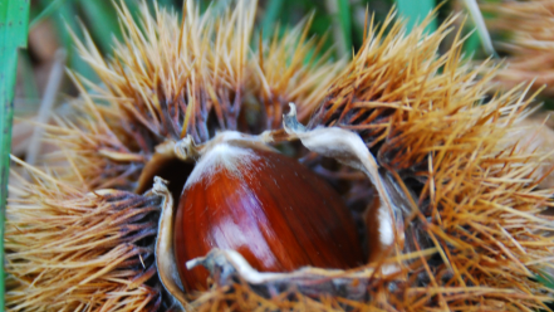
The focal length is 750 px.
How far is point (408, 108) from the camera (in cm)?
8.8
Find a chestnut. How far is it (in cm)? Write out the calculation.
Pixel: (266, 210)
Opposite edges: (161, 218), (407, 208)
Apparent size = √((407 − 161)² + (218 − 208)²) = 246 px
Physical size ≈ 3.0 cm
Distance = focal length × physical size ÷ apparent size = 750 × 3.0 ÷ 246 = 9.1 cm
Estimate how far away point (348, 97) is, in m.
0.095
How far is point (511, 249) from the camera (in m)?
0.087
